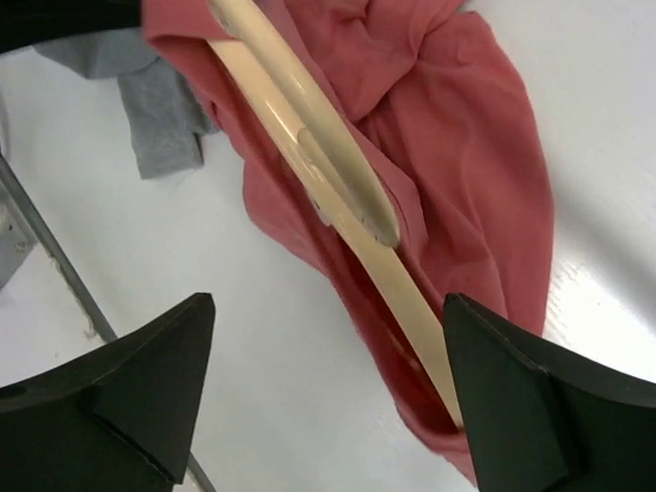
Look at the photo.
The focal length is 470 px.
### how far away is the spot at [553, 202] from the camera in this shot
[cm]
31.1 cm

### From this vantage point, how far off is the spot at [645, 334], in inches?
11.9 in

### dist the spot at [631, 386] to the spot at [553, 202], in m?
0.262 m

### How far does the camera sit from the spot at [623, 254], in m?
0.309 m

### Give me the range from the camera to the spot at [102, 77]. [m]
0.488 m

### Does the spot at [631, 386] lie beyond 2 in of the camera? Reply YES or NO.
YES

